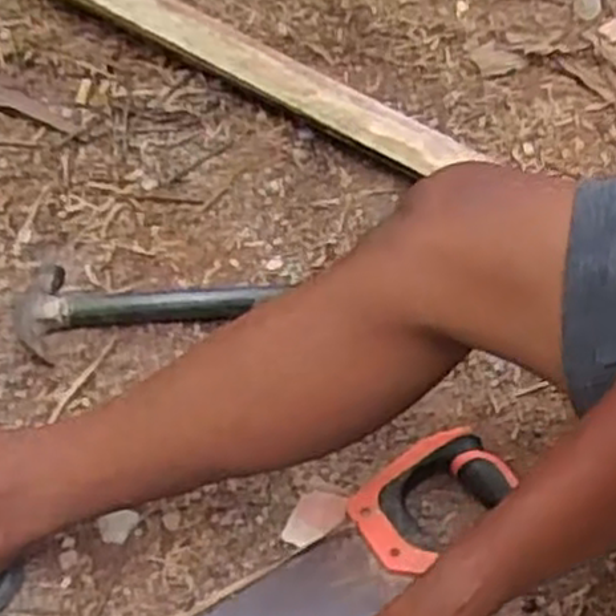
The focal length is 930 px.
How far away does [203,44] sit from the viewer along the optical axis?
1.055m

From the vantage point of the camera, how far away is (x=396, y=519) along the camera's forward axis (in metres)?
0.704

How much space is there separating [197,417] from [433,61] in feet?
2.021

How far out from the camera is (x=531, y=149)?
97.5cm

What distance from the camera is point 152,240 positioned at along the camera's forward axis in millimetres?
939

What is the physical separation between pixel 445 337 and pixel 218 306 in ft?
1.039

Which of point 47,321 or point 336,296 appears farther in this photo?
point 47,321

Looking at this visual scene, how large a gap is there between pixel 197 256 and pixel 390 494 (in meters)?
0.319

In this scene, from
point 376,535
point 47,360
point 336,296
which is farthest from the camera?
point 47,360

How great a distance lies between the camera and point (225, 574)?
28.47 inches

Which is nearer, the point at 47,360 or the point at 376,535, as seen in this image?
the point at 376,535

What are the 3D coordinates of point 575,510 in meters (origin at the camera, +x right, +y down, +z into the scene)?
(0.138, 0.105, 0.462)

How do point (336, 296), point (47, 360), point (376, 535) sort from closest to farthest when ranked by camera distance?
point (336, 296) → point (376, 535) → point (47, 360)

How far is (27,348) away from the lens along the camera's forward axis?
872mm

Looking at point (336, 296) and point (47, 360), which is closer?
point (336, 296)

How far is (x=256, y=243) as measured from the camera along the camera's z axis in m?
0.924

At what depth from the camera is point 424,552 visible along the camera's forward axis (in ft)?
2.254

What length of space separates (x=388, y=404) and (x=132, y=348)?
321mm

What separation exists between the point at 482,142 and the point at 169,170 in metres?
0.325

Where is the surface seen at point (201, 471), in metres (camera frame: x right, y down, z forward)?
(-0.070, 0.112, 0.654)

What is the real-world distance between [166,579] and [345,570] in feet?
0.445

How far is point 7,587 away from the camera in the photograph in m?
0.727

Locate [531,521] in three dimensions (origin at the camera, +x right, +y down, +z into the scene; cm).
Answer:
(11.7, 11.2, 47.0)
